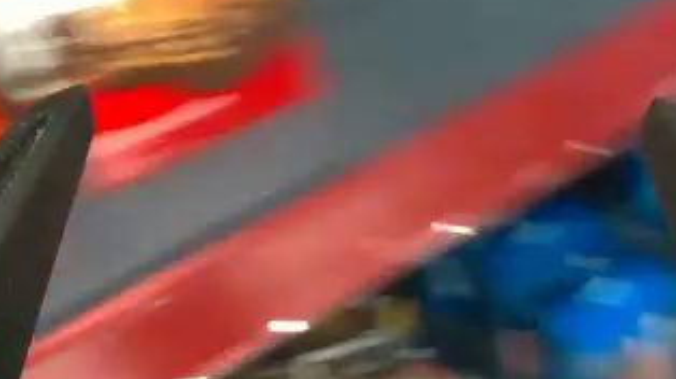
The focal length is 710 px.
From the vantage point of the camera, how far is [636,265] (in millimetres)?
522

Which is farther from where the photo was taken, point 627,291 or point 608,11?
point 627,291

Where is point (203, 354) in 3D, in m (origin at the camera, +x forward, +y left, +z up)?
(0.255, 0.048, -0.059)

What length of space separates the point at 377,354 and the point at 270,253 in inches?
11.74

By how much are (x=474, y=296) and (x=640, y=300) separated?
12.5 cm

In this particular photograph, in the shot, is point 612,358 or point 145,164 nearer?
point 145,164

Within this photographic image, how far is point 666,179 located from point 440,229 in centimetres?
16.2

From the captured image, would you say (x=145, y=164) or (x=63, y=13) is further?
(x=145, y=164)

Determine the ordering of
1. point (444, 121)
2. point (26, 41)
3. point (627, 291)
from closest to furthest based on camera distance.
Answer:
point (26, 41)
point (444, 121)
point (627, 291)

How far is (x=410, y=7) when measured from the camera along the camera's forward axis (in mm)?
328

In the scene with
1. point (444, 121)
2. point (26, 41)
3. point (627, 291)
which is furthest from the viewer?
point (627, 291)

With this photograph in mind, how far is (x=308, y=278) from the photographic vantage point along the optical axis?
26.2 cm

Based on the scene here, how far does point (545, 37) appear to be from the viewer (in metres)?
0.291

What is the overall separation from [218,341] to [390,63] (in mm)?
134

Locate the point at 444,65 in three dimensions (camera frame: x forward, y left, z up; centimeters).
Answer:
(29.1, -4.4, 5.1)

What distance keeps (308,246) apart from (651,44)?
0.536 feet

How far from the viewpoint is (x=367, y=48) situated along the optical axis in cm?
31.0

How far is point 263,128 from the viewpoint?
28.4 centimetres

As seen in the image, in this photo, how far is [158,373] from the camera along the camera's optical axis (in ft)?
0.822

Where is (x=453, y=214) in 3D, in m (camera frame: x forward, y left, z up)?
(0.279, -0.045, -0.009)

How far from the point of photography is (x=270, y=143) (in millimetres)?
277

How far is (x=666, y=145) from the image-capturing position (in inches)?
4.64
